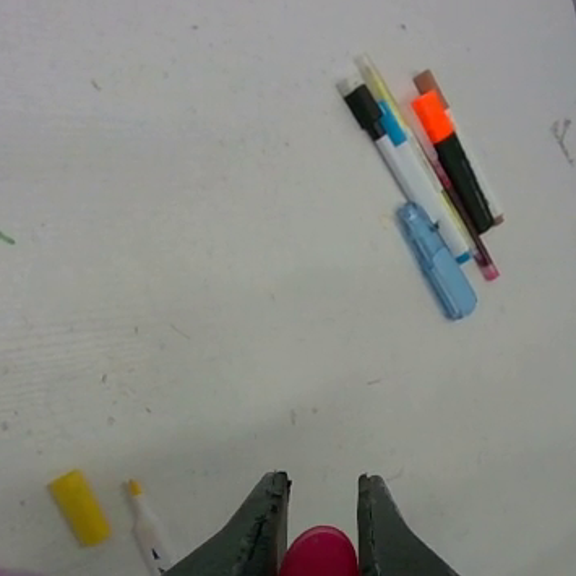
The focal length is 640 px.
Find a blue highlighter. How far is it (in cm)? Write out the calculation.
Location: (447, 278)
Opposite edges: (406, 203), (466, 315)
Apparent size = √((466 − 406)² + (315 − 203)²) = 127 px
Real size ≈ 8.4 cm
Distance from the camera = focal length × real size ÷ apparent size = 640 × 8.4 ÷ 127 = 42.3 cm
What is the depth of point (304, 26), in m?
0.39
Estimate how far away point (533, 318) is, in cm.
50.5
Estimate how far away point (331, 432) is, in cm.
35.4
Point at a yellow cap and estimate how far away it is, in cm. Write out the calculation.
Location: (72, 492)
Opposite edges: (62, 475), (99, 542)
Apparent size = √((99 − 62)² + (542 − 475)²) = 77 px
Real size ≈ 3.1 cm
Distance from the camera = focal length × real size ÷ apparent size = 640 × 3.1 ÷ 77 = 25.8 cm
